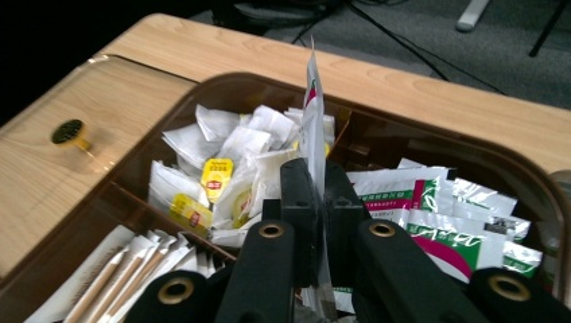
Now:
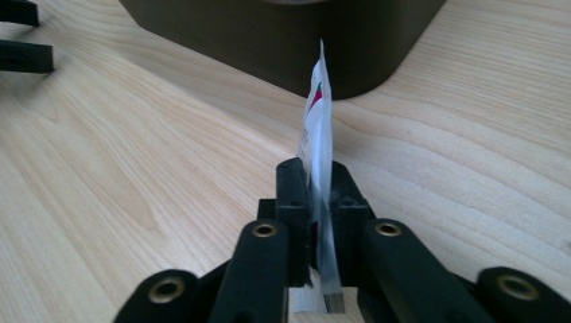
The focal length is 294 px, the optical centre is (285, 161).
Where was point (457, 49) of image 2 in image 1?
out of view
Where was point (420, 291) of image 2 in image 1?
on the gripper
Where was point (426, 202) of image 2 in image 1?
out of view
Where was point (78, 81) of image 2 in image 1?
out of view
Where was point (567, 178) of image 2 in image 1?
out of view
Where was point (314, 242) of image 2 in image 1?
on the gripper
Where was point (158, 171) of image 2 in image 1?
out of view
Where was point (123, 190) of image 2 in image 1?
out of view
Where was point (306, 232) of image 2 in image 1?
on the gripper
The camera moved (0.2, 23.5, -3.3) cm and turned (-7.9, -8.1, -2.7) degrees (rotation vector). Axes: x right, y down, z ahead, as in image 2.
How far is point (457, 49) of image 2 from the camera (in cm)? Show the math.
Match in image 1: out of view, so can't triangulate
Estimated depth ≈ 16.6 cm
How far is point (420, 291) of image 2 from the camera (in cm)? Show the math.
Match in image 1: it moves with the camera, so can't triangulate
Estimated depth ≈ 5.1 cm
